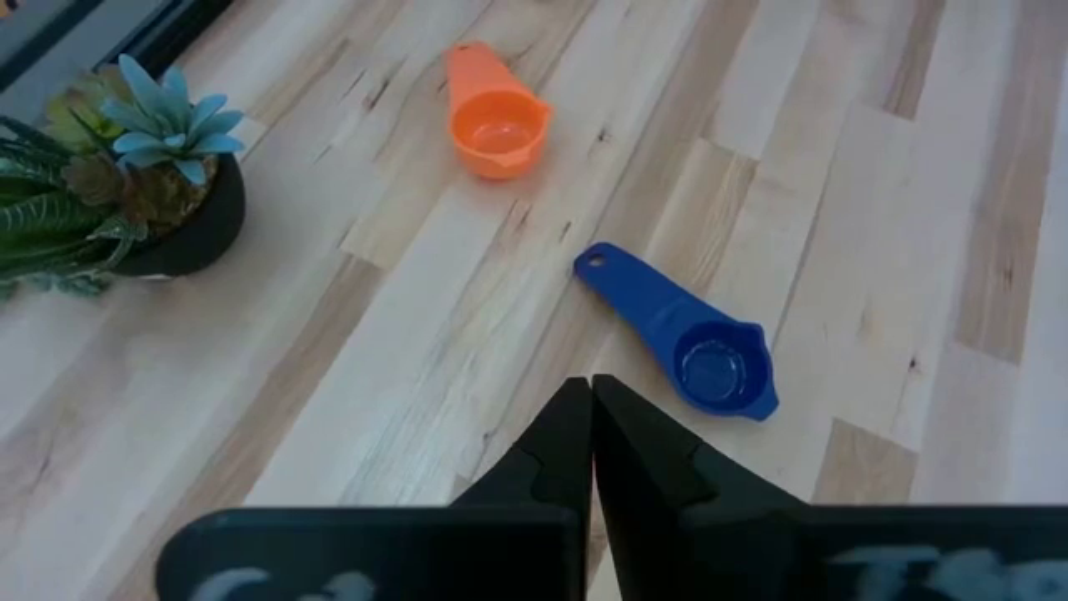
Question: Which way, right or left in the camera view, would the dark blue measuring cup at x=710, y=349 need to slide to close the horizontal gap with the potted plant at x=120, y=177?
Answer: left

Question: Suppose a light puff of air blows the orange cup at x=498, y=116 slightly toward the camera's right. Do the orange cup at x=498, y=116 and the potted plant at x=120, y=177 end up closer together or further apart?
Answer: further apart

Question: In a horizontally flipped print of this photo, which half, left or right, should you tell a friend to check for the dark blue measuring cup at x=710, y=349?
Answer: left

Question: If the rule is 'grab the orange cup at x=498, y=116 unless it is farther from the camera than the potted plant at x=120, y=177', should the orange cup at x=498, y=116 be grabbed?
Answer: no

